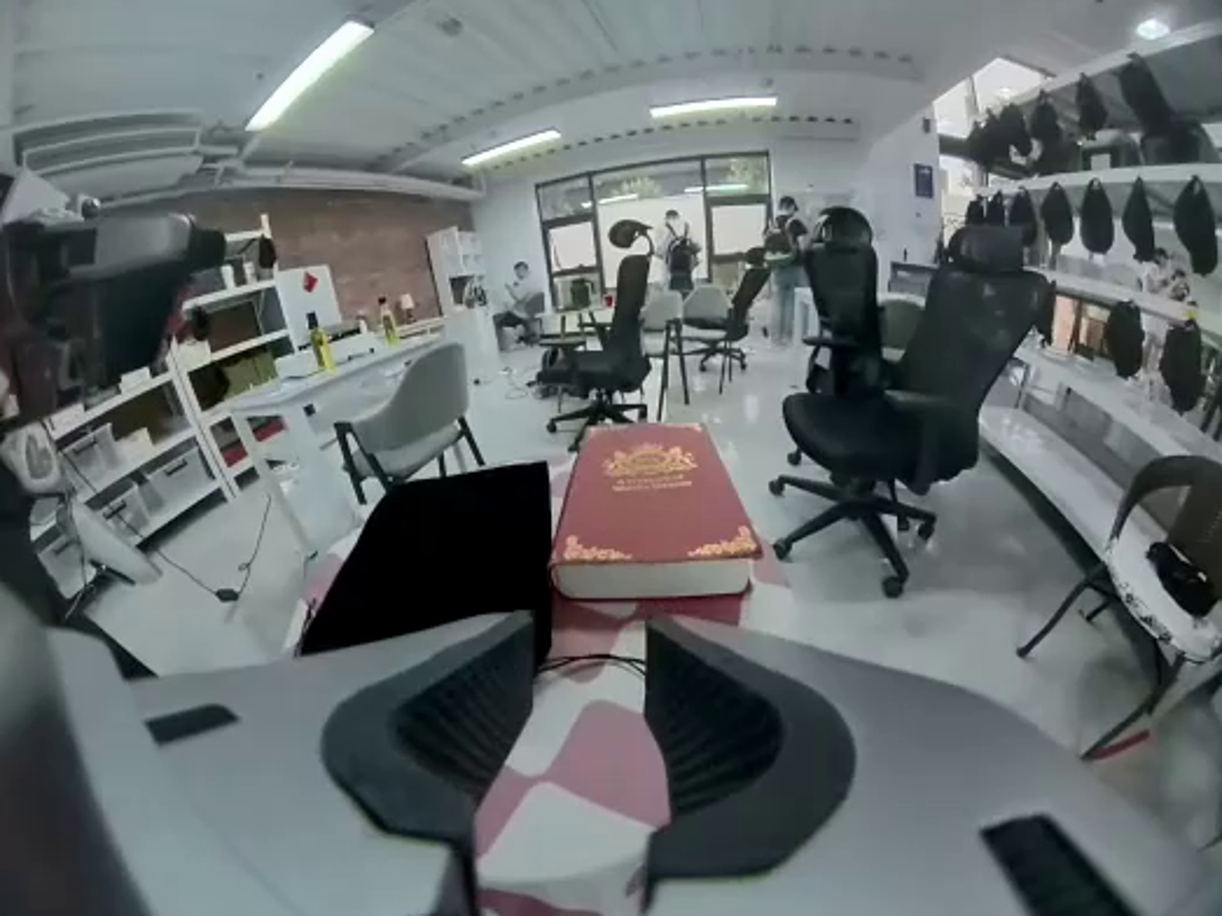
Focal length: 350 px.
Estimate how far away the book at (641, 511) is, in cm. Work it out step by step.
Actual size ≈ 17.0 cm
Opposite edges: (561, 511), (744, 511)
Size in the image = 744 - 561 = 183 px
Distance = focal length × actual size / size in the image = 350 × 17.0 / 183 = 32.5 cm
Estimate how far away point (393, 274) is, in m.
3.94
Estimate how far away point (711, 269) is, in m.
4.12
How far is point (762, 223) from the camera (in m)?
3.66
